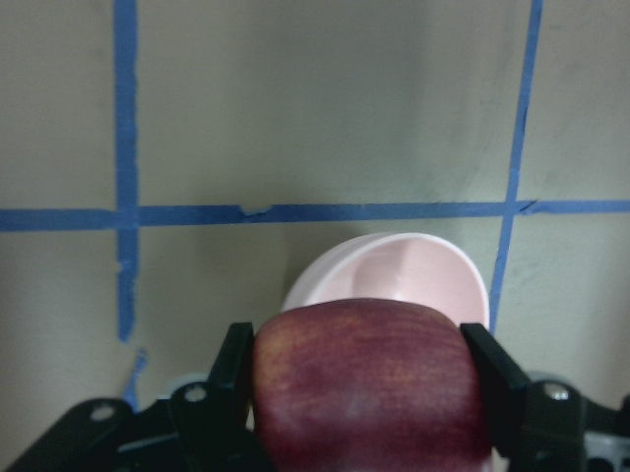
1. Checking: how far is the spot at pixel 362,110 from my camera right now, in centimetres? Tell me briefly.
Roughly 25.5 centimetres.
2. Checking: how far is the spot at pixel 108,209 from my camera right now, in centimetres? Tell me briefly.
Roughly 21.1 centimetres.
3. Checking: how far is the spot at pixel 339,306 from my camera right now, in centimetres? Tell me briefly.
Roughly 14.8 centimetres.
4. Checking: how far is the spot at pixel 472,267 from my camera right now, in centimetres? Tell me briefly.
Roughly 25.0 centimetres.
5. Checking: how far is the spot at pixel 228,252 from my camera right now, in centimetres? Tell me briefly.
Roughly 23.9 centimetres.
